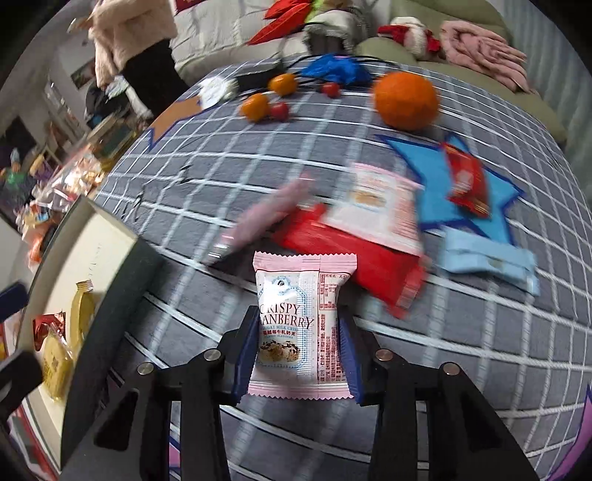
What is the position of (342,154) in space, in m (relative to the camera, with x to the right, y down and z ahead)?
(0.038, -0.084, 0.183)

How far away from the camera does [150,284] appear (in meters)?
0.15

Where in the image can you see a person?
(137, 41)

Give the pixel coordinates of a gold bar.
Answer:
[81, 307]

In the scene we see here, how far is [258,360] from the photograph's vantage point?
10.6 cm

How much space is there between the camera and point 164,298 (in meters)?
0.14

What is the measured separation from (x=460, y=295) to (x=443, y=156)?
13.4cm

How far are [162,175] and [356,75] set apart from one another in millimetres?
272

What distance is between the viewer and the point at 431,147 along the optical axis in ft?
0.58

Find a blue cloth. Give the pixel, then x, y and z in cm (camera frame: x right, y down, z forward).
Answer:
(337,72), at (5.2, -24.3, 23.6)

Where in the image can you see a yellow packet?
(56,365)

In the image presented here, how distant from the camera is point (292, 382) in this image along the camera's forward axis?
103 mm

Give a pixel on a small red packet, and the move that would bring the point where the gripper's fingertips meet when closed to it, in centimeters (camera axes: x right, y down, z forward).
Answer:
(466, 181), offset (12.0, -8.7, -0.3)

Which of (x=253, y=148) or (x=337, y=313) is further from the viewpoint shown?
(x=253, y=148)

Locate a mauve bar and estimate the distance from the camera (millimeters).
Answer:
[266,218], 133 millimeters

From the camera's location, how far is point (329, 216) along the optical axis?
13.2 centimetres

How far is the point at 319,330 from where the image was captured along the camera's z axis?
4.06 inches

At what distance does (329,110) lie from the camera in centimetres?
22.3

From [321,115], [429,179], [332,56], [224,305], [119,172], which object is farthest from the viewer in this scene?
[332,56]

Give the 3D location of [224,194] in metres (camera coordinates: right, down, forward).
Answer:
(-0.063, -0.049, 0.181)

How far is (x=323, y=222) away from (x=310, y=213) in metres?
0.01

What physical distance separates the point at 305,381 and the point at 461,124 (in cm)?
31.0

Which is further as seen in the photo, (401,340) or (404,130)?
(404,130)
